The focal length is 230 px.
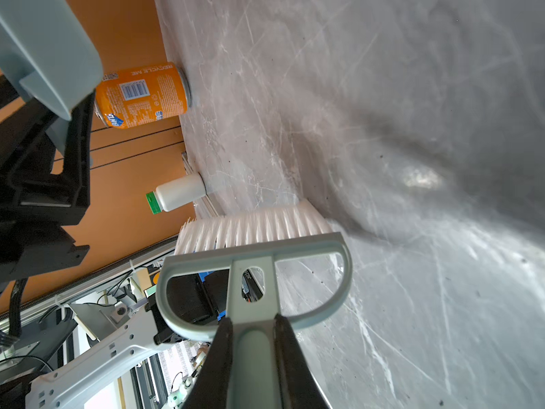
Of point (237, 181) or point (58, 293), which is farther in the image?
point (58, 293)

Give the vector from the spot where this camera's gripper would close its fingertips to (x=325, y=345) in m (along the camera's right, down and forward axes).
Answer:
(0.059, 0.078, 0.135)

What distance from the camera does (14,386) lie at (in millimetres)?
307

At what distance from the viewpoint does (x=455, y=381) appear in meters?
0.12

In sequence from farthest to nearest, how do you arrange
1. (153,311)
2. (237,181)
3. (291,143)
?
(153,311) → (237,181) → (291,143)

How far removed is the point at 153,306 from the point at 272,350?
1.141 feet

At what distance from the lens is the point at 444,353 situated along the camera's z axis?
0.12 meters

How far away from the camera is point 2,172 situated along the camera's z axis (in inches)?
3.95

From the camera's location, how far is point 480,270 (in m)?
0.09

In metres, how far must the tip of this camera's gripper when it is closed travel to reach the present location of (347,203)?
0.08

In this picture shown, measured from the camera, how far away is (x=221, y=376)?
0.06 metres

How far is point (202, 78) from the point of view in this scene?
0.840ft

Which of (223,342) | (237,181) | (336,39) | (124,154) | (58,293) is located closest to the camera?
(223,342)

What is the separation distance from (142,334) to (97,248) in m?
0.40

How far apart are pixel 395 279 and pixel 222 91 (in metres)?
0.21

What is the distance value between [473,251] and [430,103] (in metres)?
0.05

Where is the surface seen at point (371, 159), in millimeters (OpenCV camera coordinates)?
(46, -20, 112)

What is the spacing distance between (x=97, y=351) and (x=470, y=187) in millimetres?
457

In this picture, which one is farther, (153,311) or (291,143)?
(153,311)

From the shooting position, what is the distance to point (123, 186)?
518 mm

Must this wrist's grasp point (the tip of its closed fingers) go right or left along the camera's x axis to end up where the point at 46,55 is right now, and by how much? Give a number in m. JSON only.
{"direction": "left", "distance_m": 0.065}

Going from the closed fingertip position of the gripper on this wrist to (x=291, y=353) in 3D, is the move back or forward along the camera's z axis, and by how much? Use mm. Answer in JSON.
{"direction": "back", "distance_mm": 29}

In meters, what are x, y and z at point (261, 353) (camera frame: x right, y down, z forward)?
(-0.004, 0.043, 0.073)

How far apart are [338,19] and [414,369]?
17.4 centimetres

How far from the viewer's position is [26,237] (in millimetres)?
115

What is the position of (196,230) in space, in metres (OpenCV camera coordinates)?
(-0.049, 0.015, 0.143)

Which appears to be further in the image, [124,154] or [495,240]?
[124,154]
